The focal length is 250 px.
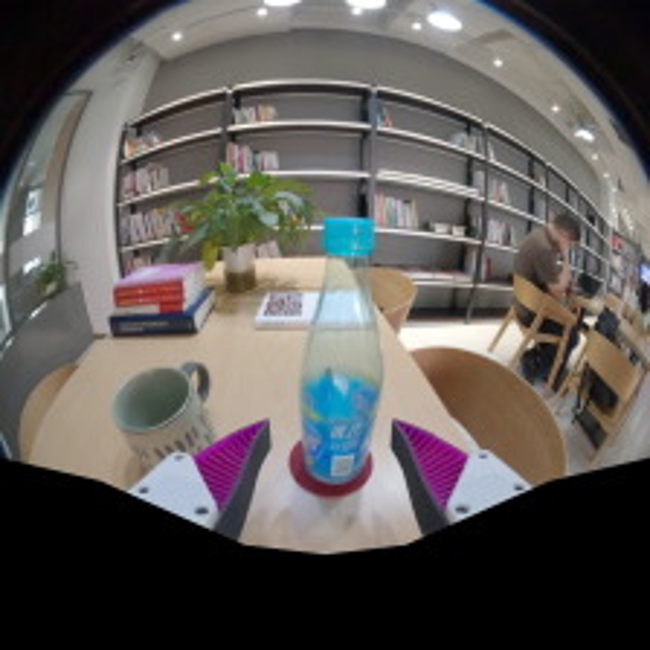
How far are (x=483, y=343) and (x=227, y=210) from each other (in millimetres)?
2194

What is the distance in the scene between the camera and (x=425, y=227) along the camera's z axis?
2077mm

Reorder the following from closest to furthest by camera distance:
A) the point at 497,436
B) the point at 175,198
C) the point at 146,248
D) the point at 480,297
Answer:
the point at 497,436
the point at 175,198
the point at 146,248
the point at 480,297

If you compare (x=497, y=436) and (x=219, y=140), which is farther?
(x=219, y=140)

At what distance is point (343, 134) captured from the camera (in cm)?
165.7

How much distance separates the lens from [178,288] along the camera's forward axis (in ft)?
1.460

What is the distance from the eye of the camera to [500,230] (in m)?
1.966

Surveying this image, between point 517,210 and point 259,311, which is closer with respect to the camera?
point 259,311

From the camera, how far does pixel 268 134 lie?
158.8cm

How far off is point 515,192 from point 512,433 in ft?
9.433

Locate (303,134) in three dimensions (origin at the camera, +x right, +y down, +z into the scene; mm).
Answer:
(-186, -1541, 1631)

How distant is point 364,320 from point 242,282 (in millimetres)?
613

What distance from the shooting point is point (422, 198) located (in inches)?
76.83

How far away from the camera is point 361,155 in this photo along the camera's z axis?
5.730 feet

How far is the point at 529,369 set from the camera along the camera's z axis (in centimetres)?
135.8

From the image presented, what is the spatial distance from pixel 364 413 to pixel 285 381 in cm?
20.8

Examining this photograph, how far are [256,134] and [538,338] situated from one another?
251.3 cm

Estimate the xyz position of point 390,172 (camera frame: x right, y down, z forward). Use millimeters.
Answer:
(479, -1130, 1605)

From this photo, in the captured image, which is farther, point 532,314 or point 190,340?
point 532,314

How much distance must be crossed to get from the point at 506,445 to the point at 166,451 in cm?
52.9

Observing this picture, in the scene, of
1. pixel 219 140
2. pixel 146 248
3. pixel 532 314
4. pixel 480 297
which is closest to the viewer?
pixel 532 314

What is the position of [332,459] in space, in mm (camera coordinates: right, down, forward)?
(5, 116, 195)

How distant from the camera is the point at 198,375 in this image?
0.932 feet
